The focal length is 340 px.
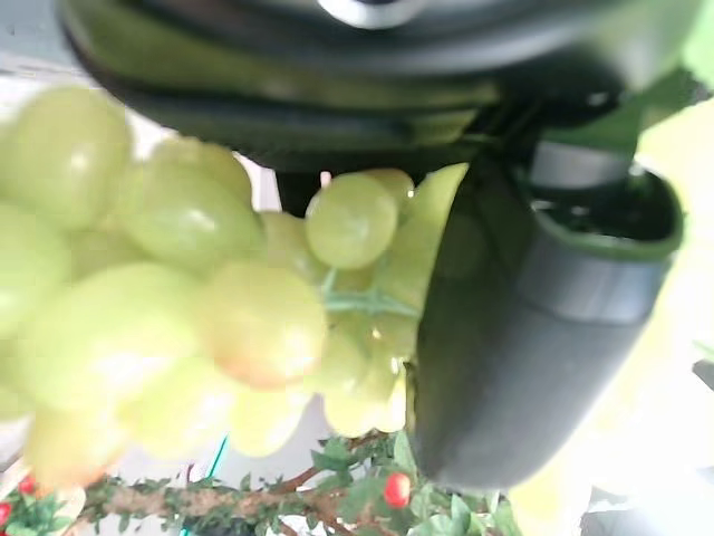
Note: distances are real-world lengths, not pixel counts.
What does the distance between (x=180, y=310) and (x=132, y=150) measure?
3.3 centimetres

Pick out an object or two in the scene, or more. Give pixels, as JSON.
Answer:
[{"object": "grapes", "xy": [187, 283]}]

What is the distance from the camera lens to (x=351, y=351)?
9.6cm

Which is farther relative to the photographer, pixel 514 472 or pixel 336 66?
pixel 514 472

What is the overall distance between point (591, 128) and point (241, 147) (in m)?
0.063

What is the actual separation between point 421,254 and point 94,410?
75 millimetres

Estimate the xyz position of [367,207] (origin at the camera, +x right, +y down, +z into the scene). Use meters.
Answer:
(-0.002, -0.018, 0.084)

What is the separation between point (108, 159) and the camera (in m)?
0.061

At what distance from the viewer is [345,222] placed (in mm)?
83

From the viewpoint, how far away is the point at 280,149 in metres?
0.073

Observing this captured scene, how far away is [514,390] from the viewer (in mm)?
64

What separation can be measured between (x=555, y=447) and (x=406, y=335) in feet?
0.139

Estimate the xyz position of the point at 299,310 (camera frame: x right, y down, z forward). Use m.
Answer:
(-0.016, 0.007, 0.073)

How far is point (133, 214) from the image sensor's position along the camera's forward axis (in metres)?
0.065

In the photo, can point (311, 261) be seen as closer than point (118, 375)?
No

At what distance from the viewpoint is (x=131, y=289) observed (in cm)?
6.2

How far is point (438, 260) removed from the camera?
74 millimetres
